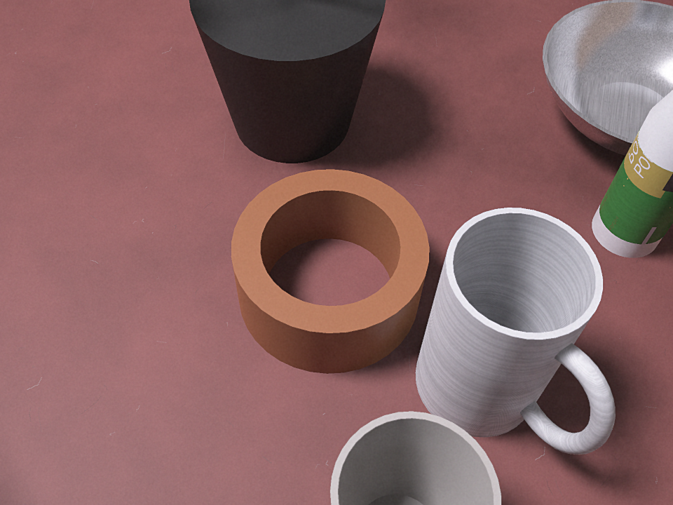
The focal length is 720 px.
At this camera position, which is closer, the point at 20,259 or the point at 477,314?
the point at 477,314

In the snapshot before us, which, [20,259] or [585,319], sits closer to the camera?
[585,319]

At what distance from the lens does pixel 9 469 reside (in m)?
0.367

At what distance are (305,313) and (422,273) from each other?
0.066m

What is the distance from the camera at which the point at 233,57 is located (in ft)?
1.314

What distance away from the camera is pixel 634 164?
401 mm

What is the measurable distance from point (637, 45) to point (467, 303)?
0.339 meters

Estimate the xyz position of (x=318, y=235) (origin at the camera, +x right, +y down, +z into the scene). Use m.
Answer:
(-0.011, -0.011, 0.448)

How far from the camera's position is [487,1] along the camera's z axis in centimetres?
58.9

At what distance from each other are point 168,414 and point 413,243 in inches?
6.32

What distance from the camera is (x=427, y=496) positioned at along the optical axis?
350 mm

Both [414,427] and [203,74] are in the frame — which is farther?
[203,74]

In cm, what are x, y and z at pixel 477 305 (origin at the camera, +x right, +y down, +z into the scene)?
(7.7, 2.9, 39.4)

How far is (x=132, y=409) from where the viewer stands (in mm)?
387

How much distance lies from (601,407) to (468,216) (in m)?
0.189

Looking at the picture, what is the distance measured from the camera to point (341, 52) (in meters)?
0.399

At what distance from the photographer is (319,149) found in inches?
18.87
